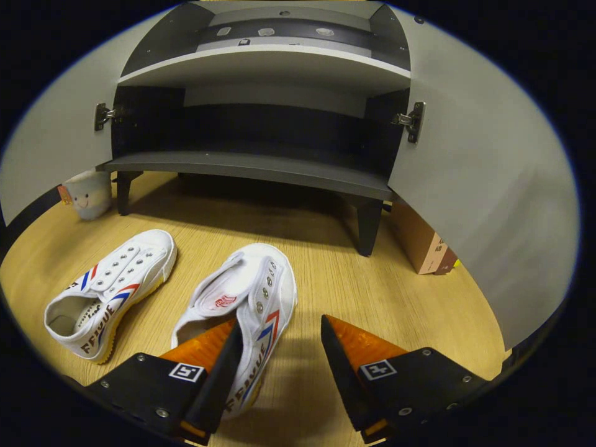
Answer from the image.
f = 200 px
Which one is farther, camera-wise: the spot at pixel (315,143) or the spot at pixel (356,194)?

spot at pixel (315,143)

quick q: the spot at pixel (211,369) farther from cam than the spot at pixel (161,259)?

No.

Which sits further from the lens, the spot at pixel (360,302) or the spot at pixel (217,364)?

spot at pixel (360,302)

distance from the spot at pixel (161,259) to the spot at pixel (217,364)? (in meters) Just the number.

0.164

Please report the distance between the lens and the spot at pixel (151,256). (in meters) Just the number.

0.177

